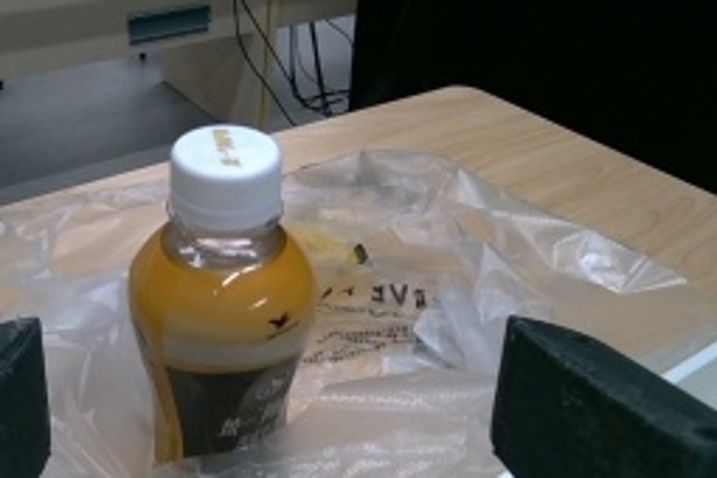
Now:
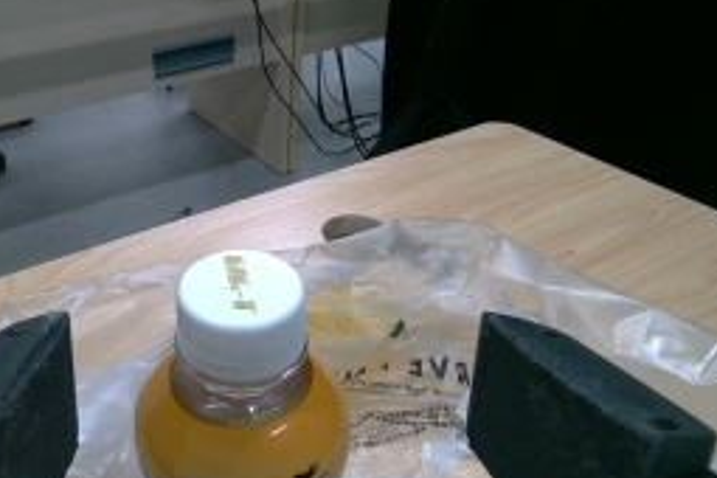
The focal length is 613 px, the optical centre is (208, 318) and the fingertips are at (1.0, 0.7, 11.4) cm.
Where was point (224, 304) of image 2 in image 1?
[213, 161]
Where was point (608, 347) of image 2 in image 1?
[547, 263]
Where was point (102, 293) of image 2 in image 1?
[88, 210]
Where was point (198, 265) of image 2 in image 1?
[189, 136]
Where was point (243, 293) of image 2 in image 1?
[229, 154]
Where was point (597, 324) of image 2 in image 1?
[539, 245]
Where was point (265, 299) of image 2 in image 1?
[248, 158]
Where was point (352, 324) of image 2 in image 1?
[320, 242]
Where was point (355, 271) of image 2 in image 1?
[325, 196]
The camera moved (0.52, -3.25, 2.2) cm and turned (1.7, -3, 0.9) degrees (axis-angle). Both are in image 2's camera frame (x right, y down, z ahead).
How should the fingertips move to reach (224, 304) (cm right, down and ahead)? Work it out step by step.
Same point in image 1: (213, 161)
Lens distortion: small
With the camera's turn undone = (213, 161) rotated by (-1.7, 3, -0.9) degrees = (243, 180)
Disparity in y = 180 - 304 = -124 px
Pixels from centre = 180 - 318 = -138 px
Depth = (focal length * move down - pixels from centre * move ahead) / disparity = (613 * (-3.25) - (-138) * 2.2) / (-124) = (-1992.25 - (-303.6)) / (-124) = -1688.65 / (-124) = 13.6 cm
Right of the camera = (x - centre x) * depth / focal length = (224 - 208) * 13.6 / 613 = 0.4 cm
Down from the camera = (y - centre y) * depth / focal length = (304 - 318) * 13.6 / 613 = -0.3 cm
From the fingertips = (right, down, depth) - fingertips = (0.4, -0.3, 13.6) - (1.0, 0.7, 11.4) = (-0.6, -1.0, 2.2) cm
Between the fingers? no
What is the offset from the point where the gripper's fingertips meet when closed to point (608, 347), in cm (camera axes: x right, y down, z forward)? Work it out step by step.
Same point in image 1: (547, 263)
Lens distortion: small
With the camera's turn undone = (547, 263) rotated by (-1.7, 3, -0.9) degrees = (589, 274)
Disparity in y = 274 - 347 = -73 px
Pixels from centre = 274 - 318 = -44 px
Depth = (focal length * move down - pixels from centre * move ahead) / disparity = (613 * (-3.25) - (-44) * 2.2) / (-73) = (-1992.25 - (-96.8)) / (-73) = -1895.45 / (-73) = 26.0 cm
Right of the camera ~ 17.2 cm
Down from the camera ~ 1.2 cm
From the fingertips = (right, down, depth) - fingertips = (17.2, 1.2, 26.0) - (1.0, 0.7, 11.4) = (16.2, 0.5, 14.6) cm
Between the fingers? no
